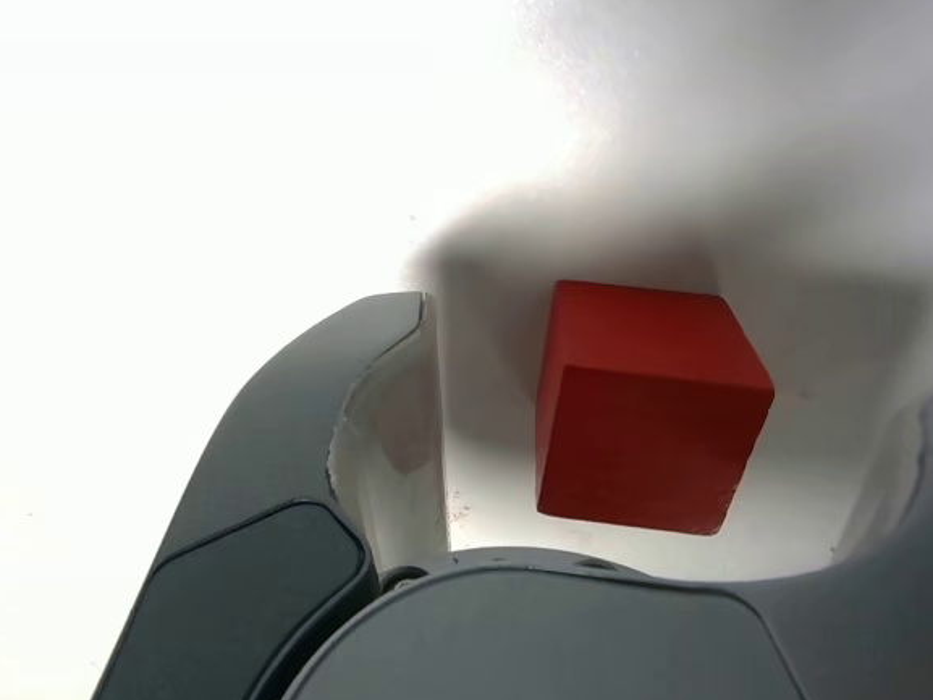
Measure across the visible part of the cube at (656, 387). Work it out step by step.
Physical size ≈ 5.5 cm
Endpoints: (638, 527), (669, 292)
Size in pixels = sqrt((669 - 638)^2 + (527 - 292)^2) = 237 px
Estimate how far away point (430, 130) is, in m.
0.141
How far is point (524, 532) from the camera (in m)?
0.201
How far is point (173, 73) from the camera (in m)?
0.142
